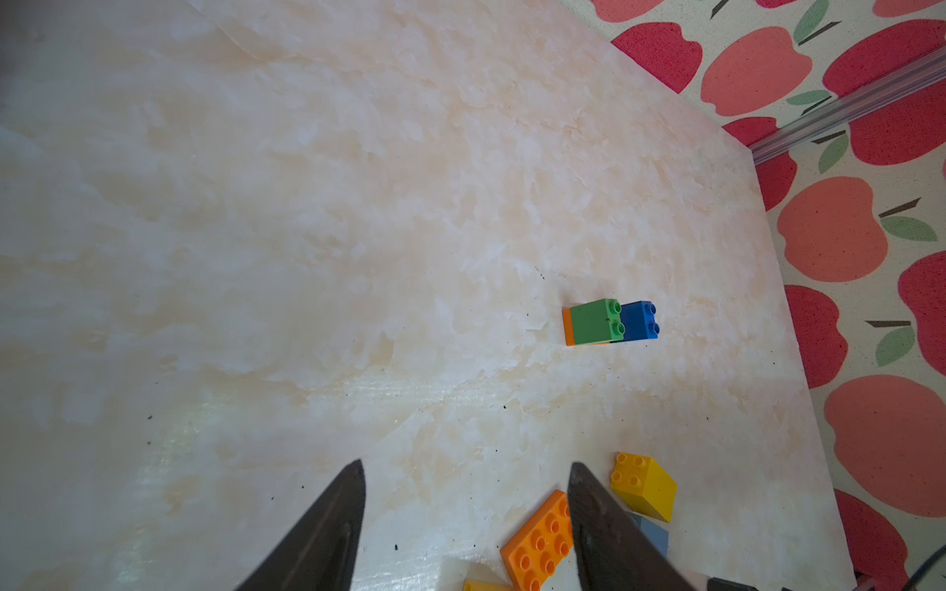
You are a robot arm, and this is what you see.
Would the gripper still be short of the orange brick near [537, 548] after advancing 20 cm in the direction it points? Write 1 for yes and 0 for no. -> 0
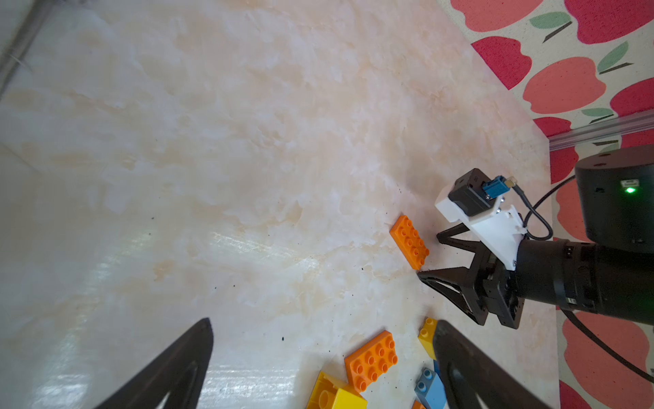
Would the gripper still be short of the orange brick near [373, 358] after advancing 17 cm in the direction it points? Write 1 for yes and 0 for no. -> 0
